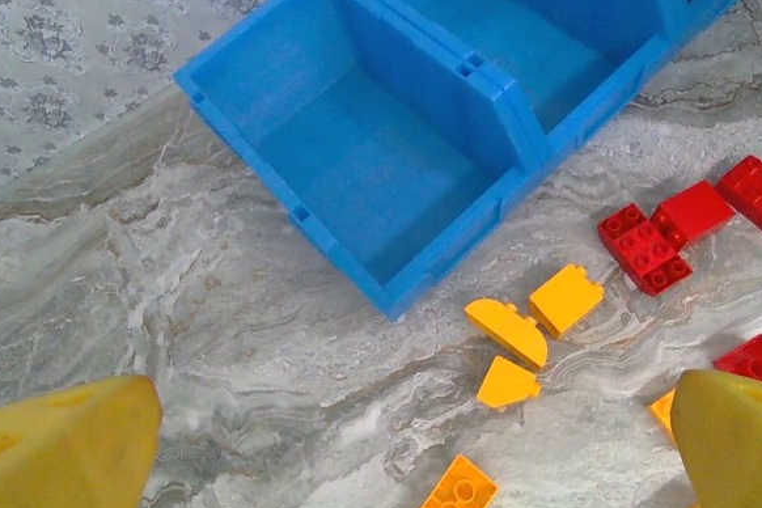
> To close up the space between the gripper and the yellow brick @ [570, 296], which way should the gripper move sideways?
right
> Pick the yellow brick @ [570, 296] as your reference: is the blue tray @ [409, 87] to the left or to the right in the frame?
left
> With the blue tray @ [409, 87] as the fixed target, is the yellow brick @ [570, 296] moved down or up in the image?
up
